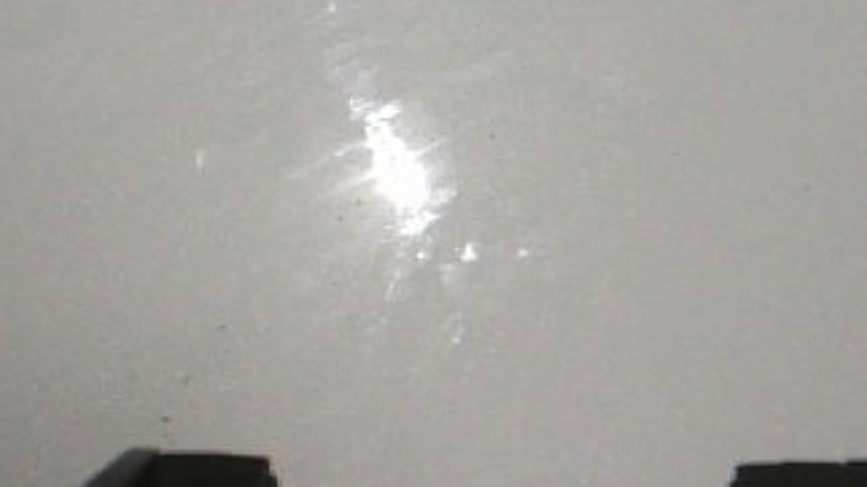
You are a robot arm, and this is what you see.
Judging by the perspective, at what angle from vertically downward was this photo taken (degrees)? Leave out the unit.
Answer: 26
